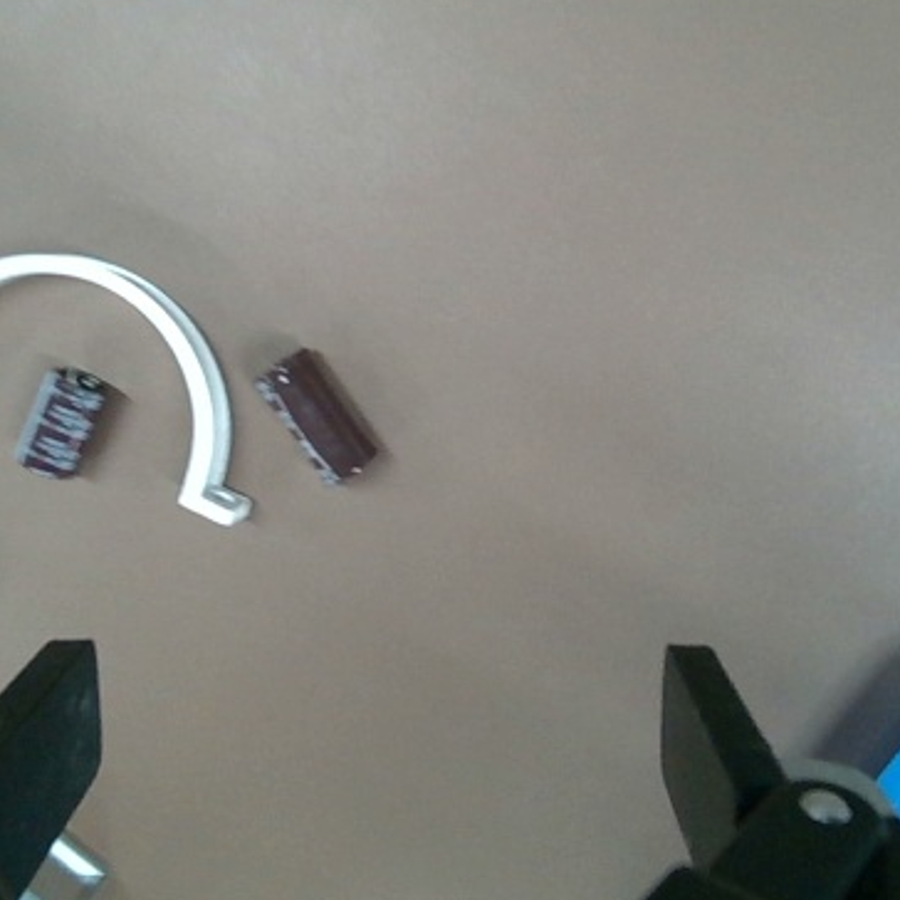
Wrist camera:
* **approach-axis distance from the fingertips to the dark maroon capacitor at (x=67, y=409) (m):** 0.283
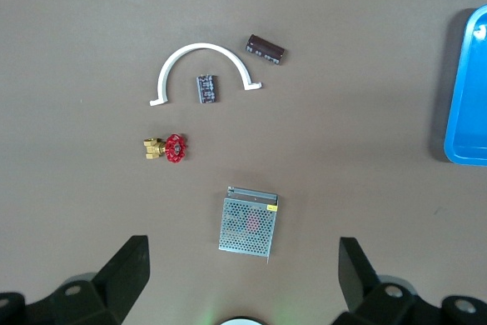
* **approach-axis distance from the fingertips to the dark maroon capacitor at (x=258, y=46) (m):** 0.391
